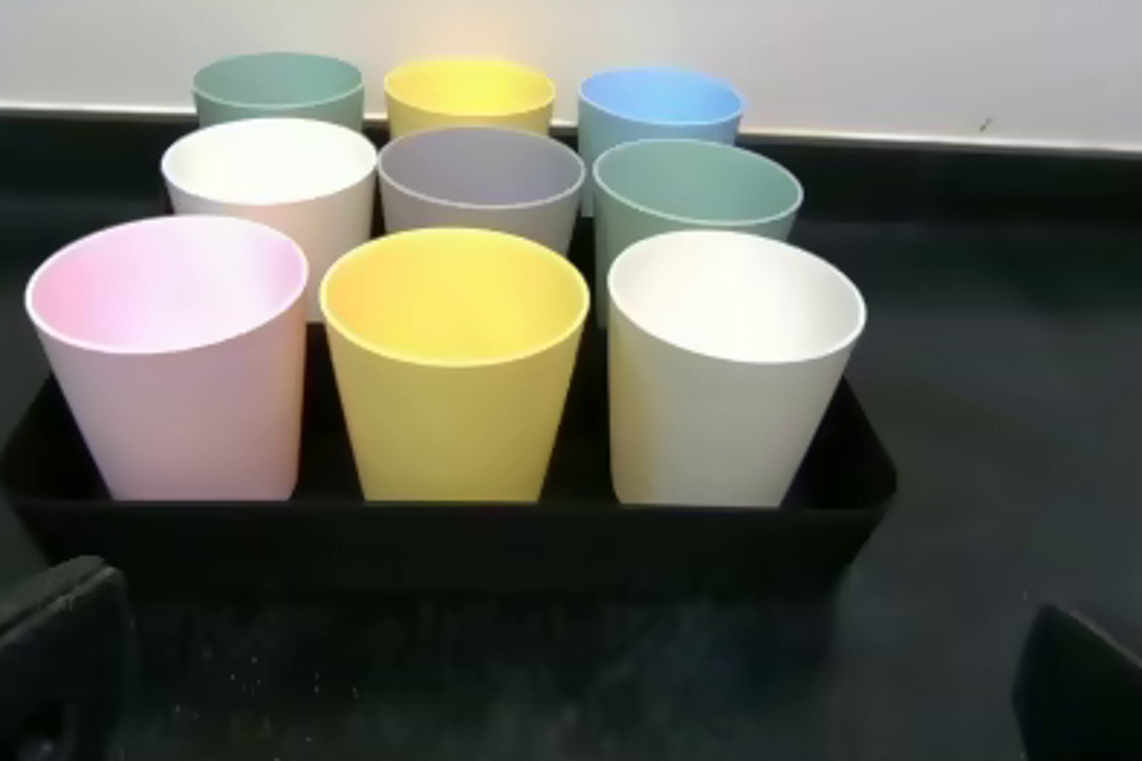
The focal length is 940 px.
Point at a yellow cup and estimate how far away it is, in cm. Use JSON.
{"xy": [452, 302], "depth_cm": 29.5}
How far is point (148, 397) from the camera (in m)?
0.245
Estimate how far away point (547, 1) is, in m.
0.462
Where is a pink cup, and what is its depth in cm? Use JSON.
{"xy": [163, 302], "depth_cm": 29.1}
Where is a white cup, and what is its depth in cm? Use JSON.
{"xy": [735, 311], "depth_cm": 30.4}
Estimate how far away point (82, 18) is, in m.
0.461
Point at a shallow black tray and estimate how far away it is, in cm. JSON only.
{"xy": [568, 545], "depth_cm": 27.1}
